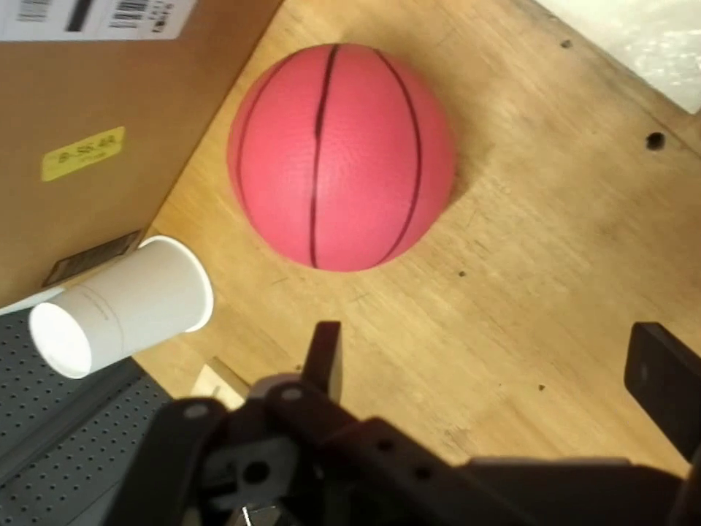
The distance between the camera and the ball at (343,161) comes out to 23.5 centimetres.
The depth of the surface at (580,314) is 31.7 centimetres.
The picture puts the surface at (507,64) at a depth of 29.0 centimetres.
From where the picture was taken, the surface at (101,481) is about 99.9 centimetres away.
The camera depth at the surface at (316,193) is 24.0 centimetres.
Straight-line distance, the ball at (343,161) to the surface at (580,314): 18.1 centimetres.
